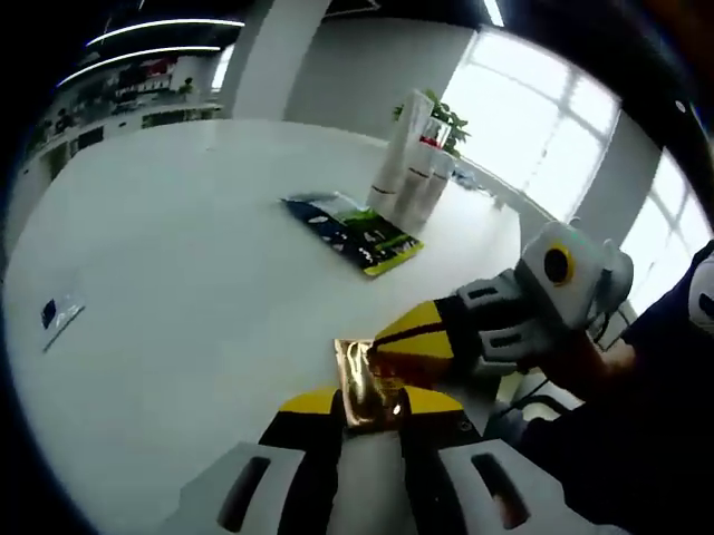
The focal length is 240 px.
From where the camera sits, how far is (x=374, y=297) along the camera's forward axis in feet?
0.647

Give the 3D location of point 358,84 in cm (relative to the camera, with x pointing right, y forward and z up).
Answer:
(-11.3, 213.0, 238.8)

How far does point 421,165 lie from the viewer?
10.52 inches

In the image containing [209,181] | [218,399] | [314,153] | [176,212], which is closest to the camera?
[218,399]

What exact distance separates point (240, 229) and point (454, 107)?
8.432ft

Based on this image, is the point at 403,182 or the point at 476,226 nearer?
the point at 403,182

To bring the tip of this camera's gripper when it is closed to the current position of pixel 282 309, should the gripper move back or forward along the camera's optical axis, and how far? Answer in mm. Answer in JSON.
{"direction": "forward", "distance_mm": 29}

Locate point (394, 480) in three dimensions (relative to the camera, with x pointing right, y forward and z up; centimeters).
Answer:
(1.4, 9.0, -10.4)

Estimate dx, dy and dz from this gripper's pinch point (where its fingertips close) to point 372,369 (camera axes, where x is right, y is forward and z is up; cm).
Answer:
(0.5, 1.5, -0.4)

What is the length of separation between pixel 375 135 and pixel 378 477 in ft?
9.404

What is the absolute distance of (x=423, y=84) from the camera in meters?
1.806

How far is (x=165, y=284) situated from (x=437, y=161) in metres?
0.317

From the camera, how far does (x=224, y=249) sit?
0.565ft

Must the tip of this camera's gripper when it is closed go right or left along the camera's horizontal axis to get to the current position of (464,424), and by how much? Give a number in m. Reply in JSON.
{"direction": "right", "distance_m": 0.039}

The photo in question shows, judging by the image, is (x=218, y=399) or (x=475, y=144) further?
(x=475, y=144)

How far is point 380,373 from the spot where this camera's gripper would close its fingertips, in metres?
0.019

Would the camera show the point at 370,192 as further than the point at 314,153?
No

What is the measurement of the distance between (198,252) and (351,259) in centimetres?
14.2

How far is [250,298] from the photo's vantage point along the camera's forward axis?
14.9 centimetres

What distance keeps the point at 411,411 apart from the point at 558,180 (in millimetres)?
2531

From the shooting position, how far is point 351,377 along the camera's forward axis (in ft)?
0.431

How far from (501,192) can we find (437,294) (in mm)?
2240

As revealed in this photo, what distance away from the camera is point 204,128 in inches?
19.46

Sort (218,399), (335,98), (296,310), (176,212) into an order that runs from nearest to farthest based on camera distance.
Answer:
(218,399) < (296,310) < (176,212) < (335,98)

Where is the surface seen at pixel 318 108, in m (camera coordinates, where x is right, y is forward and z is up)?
(-0.670, 2.530, 2.335)

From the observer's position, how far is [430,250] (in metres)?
0.306

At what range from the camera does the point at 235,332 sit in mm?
125
